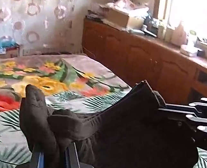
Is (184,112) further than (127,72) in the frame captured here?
No

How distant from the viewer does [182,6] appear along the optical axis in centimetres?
182.3

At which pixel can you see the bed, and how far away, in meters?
(2, 141), 0.311 meters

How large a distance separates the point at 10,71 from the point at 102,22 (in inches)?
48.27

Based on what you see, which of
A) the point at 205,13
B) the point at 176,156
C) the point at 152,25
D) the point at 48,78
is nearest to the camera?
the point at 176,156

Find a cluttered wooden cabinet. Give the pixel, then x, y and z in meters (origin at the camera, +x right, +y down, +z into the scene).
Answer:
[155,58], at (0.447, -0.211, 1.619)

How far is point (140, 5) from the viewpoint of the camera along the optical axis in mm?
2007

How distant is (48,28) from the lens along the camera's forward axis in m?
2.004

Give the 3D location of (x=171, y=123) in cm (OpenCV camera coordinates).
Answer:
(6.6, 3.5, 17.7)

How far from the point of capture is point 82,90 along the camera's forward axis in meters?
1.091

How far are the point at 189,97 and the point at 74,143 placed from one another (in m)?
1.476

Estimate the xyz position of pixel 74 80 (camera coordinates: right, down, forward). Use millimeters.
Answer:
(-173, -22, 1186)

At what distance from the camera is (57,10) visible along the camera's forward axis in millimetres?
1988

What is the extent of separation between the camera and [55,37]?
6.844 ft

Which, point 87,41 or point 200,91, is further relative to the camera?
point 87,41

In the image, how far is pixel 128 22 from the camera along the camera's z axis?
1.836 metres

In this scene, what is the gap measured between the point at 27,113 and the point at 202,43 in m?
1.799

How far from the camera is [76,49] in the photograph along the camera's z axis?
2293mm

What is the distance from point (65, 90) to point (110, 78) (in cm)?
37.3
